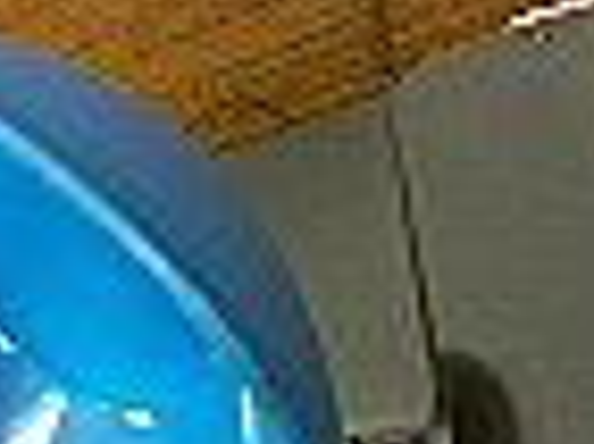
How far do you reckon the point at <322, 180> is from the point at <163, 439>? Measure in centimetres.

38.0

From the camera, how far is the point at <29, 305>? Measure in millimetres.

181

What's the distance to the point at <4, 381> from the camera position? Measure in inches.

7.5

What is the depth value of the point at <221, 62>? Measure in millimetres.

807

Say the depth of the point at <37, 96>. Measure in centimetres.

10.0

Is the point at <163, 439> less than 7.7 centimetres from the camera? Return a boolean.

False

